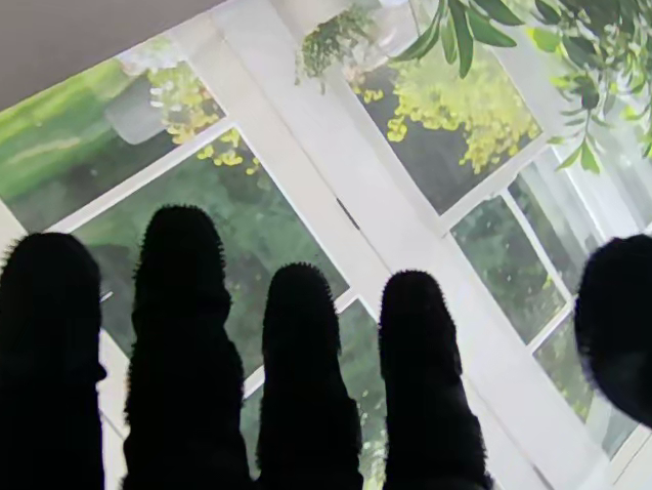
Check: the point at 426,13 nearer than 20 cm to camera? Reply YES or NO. NO
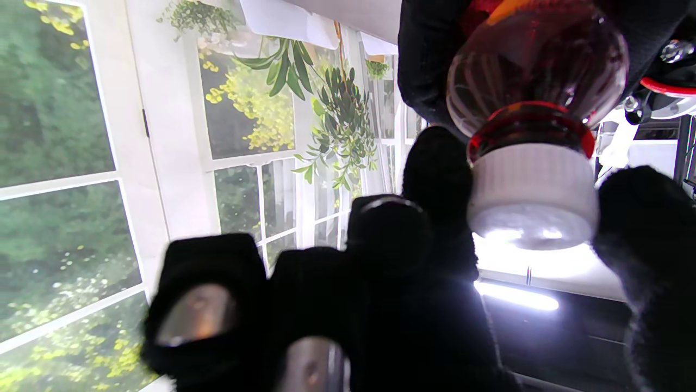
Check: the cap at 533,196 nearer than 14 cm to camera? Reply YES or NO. YES
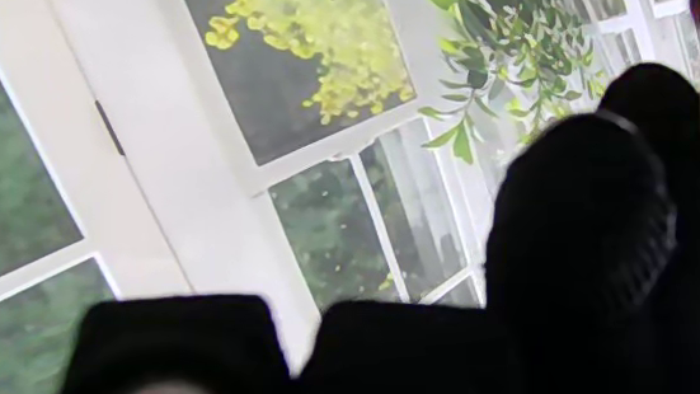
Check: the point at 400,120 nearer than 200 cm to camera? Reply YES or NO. YES
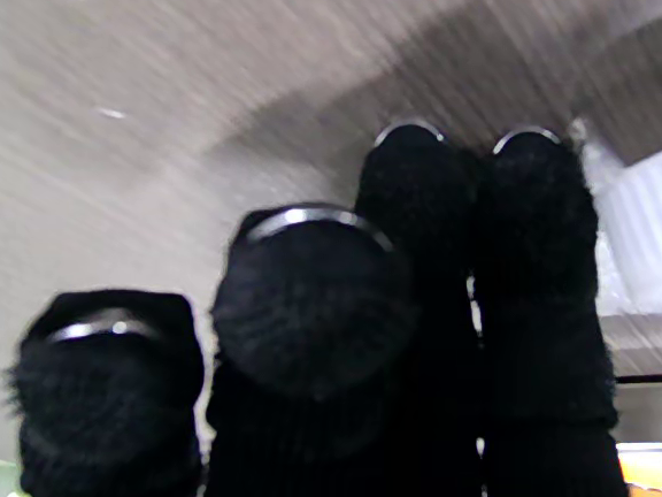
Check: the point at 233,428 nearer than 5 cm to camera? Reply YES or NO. NO
